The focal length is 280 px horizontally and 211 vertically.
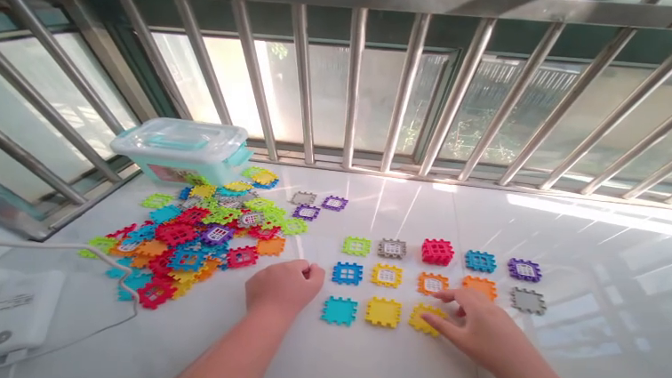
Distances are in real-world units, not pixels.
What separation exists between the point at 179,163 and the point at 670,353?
1.446 meters

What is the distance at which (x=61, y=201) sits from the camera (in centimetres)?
61.2

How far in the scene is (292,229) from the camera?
54.9cm

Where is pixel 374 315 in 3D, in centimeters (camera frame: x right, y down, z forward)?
(6.0, 25.6, 38.9)

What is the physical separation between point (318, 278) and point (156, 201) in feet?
1.457

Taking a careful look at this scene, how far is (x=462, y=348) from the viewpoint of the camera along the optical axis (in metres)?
0.313

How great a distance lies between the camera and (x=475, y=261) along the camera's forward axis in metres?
0.485

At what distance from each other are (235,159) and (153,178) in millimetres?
231

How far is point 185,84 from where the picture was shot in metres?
1.901

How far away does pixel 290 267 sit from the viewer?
0.411 meters

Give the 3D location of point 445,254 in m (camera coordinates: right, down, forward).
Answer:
(0.199, 0.158, 0.473)

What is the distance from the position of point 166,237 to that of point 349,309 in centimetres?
36.8

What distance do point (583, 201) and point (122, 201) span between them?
112.3 cm

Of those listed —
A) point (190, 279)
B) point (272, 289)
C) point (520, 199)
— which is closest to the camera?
point (272, 289)

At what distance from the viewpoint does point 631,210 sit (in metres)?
0.674

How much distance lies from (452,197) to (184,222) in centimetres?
59.7

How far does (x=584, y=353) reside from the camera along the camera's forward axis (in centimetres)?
88.2

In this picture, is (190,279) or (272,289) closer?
(272,289)

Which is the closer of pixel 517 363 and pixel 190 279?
pixel 517 363

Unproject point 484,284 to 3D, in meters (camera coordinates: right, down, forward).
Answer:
(0.260, 0.219, 0.442)

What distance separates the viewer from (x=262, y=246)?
511 mm

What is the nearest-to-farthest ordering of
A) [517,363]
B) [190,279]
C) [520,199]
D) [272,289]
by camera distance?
1. [517,363]
2. [272,289]
3. [190,279]
4. [520,199]

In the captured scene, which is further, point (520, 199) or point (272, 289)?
point (520, 199)
